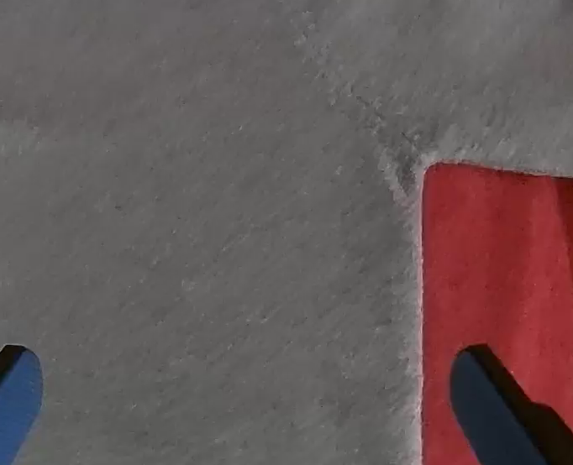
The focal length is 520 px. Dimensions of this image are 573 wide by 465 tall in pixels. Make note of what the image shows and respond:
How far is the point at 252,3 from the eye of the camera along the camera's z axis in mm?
245

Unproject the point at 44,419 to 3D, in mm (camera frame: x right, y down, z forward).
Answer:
(-114, 92, 219)

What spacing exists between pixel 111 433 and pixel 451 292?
0.17m

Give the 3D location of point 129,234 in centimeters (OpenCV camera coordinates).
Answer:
(-7.1, 0.1, 22.9)

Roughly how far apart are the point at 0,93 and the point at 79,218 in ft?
0.32

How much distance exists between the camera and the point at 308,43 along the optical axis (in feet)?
0.78

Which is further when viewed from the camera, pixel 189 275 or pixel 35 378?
pixel 189 275

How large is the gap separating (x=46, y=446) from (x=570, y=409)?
254 millimetres

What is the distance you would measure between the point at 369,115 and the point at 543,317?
0.409ft

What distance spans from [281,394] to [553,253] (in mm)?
143

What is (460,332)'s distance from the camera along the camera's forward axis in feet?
0.71

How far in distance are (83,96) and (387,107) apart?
0.501 ft

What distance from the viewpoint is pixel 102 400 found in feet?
0.71

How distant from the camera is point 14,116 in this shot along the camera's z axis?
0.25 metres

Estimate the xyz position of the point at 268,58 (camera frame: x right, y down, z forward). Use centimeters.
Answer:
(-0.8, -8.3, 23.8)

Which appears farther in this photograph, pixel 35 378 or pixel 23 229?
pixel 23 229

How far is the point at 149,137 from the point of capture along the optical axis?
237 mm

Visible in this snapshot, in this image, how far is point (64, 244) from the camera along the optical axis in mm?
232

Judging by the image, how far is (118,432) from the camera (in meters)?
0.21

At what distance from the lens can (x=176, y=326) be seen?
21.8 cm
